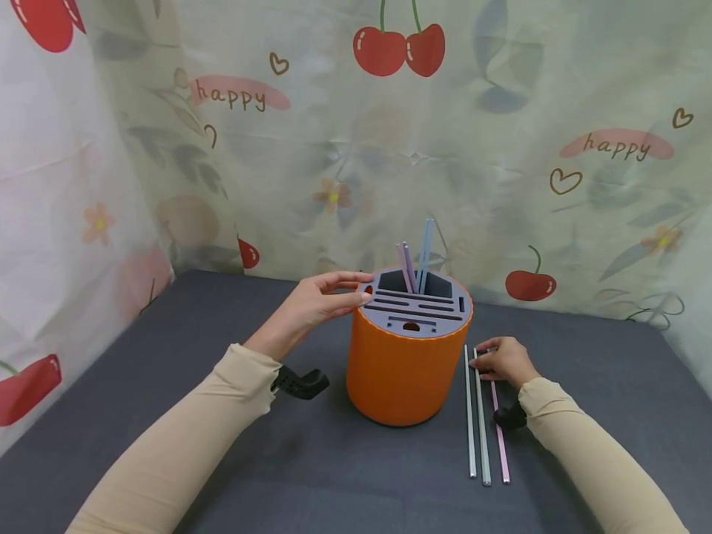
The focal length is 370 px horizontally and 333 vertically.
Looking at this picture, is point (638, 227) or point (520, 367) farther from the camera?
point (638, 227)

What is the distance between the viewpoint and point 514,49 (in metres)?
0.50

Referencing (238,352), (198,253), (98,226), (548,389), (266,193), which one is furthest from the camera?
(198,253)

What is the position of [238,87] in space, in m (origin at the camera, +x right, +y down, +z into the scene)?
(-0.171, -0.293, 0.570)

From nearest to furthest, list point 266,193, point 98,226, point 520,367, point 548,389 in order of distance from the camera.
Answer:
point 548,389 < point 520,367 < point 98,226 < point 266,193

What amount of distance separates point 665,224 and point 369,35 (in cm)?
60.3

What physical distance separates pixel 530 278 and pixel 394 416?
418mm

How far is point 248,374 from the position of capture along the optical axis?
38.2 centimetres

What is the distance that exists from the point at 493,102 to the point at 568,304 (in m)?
0.48

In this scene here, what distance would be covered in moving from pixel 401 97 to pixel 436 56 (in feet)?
0.27

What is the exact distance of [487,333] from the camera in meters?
0.71

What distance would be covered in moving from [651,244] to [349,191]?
0.57 m

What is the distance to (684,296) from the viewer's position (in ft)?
2.18

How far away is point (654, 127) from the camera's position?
0.51 m

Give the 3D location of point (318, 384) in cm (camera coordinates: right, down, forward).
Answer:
(-4.1, 14.7, 42.3)

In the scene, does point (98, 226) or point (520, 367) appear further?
point (98, 226)

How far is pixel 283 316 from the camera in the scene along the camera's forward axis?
1.363ft

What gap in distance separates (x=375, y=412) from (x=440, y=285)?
0.713 ft

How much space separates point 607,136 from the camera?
0.52 meters

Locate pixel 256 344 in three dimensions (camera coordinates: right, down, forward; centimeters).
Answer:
(-10.2, 9.0, 40.0)

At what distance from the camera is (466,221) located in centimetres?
66.7

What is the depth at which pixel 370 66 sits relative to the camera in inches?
21.48
